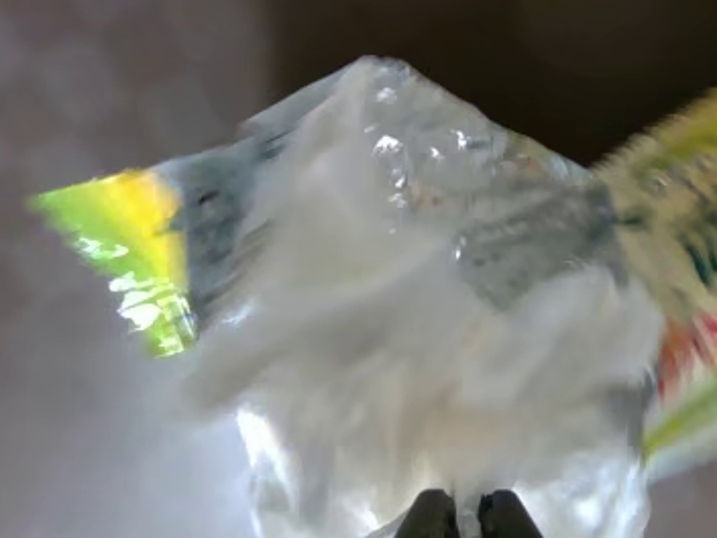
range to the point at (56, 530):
14.8 centimeters.
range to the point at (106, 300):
13.3 centimeters.
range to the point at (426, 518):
8.0 centimeters.
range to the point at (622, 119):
11.3 centimeters.
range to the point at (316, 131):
10.9 centimeters.
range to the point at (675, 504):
13.0 centimeters.
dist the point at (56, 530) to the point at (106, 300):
5.4 centimeters.
